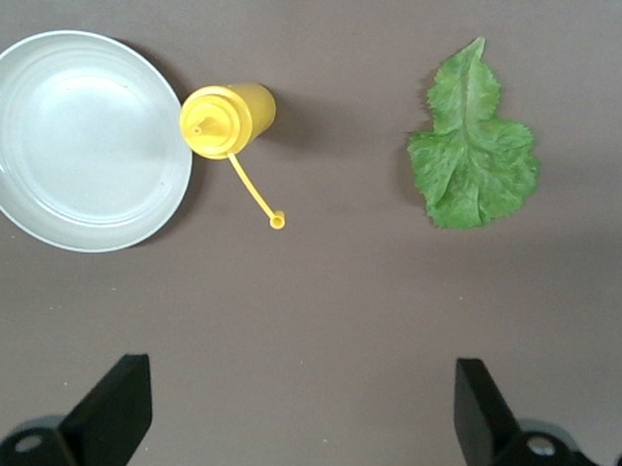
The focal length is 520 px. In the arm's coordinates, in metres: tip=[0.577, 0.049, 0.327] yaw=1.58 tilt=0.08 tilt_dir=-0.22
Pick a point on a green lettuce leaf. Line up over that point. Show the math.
Green lettuce leaf: at (474, 161)
Where the gripper would land: (332, 177)
Offset right in the image ≈ 0.128 m
Offset up in the image ≈ 0.016 m
Image right, in the arm's axes = (cos(yaw), sin(yaw)) = (cos(1.58), sin(1.58)) = (-0.009, 1.000)
Image up, in the arm's axes = (-sin(yaw), cos(yaw)) = (-1.000, -0.009)
Move = offset right · image right + offset up · image up = 0.128 · (-0.009, 1.000) + 0.016 · (-1.000, -0.009) = (-0.017, 0.128) m
Target = tip + move = (0.577, 0.049) + (-0.017, 0.128) = (0.560, 0.177) m
Length of the move = √((-0.017)² + 0.128²) = 0.129 m
Lined up before the move (within 0.02 m)? 0.129 ≥ 0.02, so no
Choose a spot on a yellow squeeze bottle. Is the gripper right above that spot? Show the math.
Yellow squeeze bottle: at (223, 117)
Where the gripper would land: (332, 177)
Offset right in the image ≈ -0.063 m
Offset up in the image ≈ 0.069 m
Image right, in the arm's axes = (cos(yaw), sin(yaw)) = (cos(1.58), sin(1.58)) = (-0.009, 1.000)
Image up, in the arm's axes = (-sin(yaw), cos(yaw)) = (-1.000, -0.009)
Move = offset right · image right + offset up · image up = -0.063 · (-0.009, 1.000) + 0.069 · (-1.000, -0.009) = (-0.068, -0.064) m
Target = tip + move = (0.577, 0.049) + (-0.068, -0.064) = (0.509, -0.015) m
Length of the move = √((-0.068)² + (-0.064)²) = 0.093 m
Lined up (within 0.02 m)? 0.093 ≥ 0.02, so no
